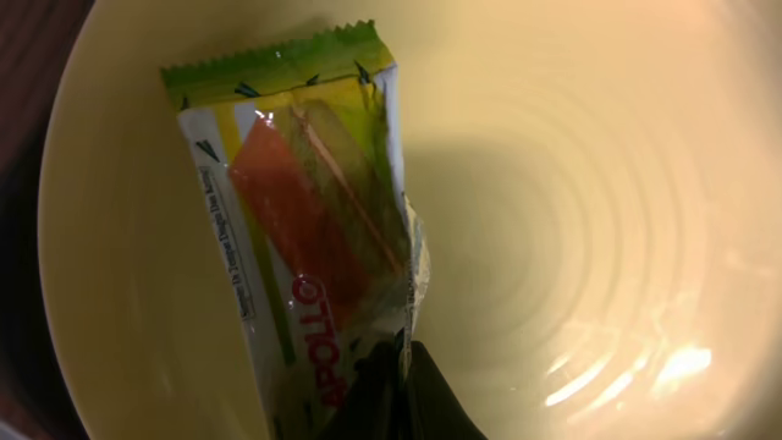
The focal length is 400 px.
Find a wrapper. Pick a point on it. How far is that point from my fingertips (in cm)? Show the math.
Where the fingertips would meet: at (390, 361), depth: about 9.5 cm
Wrapper: at (288, 104), depth: about 8.3 cm
Ahead = object depth - fingertip depth = 8.3 - 9.5 = -1.2 cm
Right of the fingertips: about -2.1 cm
Down from the fingertips: about -5.8 cm
Total distance = sqrt(ahead^2 + right^2 + down^2) = sqrt((-1.2)^2 + (-2.1)^2 + (-5.8)^2) = 6.3 cm
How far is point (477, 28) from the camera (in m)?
0.093
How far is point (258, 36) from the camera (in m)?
0.093
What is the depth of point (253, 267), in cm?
8.5
